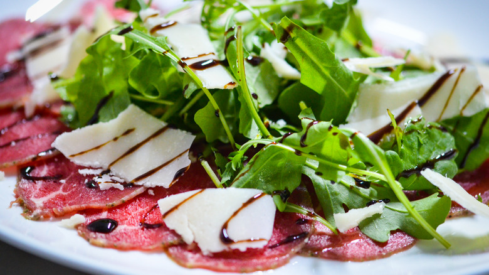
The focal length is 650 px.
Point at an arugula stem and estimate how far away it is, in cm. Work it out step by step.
Position in the image: (186, 69)
Edges: (128, 24), (235, 142)
Size in pixels = sqrt((235 - 128)**2 + (142 - 24)**2) = 159 px
Actual size ~ 7.0 cm
Distance = focal length * actual size / size in pixels = 650 * 7.0 / 159 = 28.6 cm
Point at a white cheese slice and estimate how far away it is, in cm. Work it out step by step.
Position in the image: (134, 139)
Edges: (55, 140), (187, 154)
Size in pixels = sqrt((187 - 55)**2 + (154 - 140)**2) = 133 px
Actual size ~ 6.0 cm
Distance = focal length * actual size / size in pixels = 650 * 6.0 / 133 = 29.3 cm
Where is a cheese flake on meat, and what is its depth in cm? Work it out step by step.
Position in the image: (220, 218)
Edges: (162, 213), (273, 220)
Size in pixels = sqrt((273 - 162)**2 + (220 - 213)**2) = 111 px
Actual size ~ 4.4 cm
Distance = focal length * actual size / size in pixels = 650 * 4.4 / 111 = 25.8 cm
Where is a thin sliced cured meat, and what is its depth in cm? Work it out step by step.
Position in the image: (251, 257)
Edges: (178, 264), (310, 233)
Size in pixels = sqrt((310 - 178)**2 + (264 - 233)**2) = 136 px
Actual size ~ 5.3 cm
Distance = focal length * actual size / size in pixels = 650 * 5.3 / 136 = 25.3 cm
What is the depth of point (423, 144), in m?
0.294
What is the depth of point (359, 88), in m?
0.305
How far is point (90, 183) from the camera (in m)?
0.282
